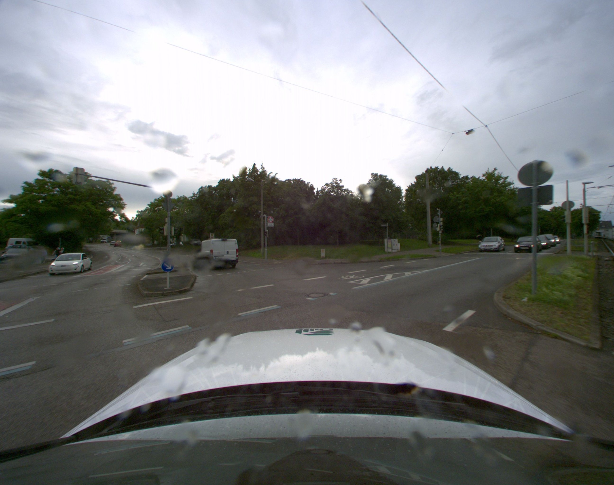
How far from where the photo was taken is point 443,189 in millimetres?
38596

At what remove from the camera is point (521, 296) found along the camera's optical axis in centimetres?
520

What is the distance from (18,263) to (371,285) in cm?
3553

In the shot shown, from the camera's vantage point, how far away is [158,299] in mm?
8190

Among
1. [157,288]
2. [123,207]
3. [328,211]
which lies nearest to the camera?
[157,288]

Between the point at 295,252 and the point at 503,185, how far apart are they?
29.8m

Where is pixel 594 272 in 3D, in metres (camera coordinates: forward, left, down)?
(8.70, -10.73, 1.16)

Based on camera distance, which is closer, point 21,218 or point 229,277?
point 229,277

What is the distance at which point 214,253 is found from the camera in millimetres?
15972

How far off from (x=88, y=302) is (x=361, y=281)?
9.02 metres

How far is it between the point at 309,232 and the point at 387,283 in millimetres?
28406

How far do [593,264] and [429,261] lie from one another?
296 inches

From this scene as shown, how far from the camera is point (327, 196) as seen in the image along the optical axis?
28.2 metres

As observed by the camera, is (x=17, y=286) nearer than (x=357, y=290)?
No

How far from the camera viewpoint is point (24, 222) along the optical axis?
3245cm

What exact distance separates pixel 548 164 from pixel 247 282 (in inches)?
402

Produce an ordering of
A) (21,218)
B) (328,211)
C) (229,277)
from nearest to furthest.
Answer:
1. (229,277)
2. (328,211)
3. (21,218)

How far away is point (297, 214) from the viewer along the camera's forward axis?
30.0m

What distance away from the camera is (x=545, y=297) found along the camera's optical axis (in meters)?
4.91

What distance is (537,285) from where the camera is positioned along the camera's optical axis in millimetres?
5868

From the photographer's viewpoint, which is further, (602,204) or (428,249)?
(602,204)

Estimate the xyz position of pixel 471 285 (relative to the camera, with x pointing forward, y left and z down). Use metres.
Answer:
(7.33, -5.11, 1.40)

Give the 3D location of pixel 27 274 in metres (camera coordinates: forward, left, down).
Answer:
(16.16, 19.95, 2.32)
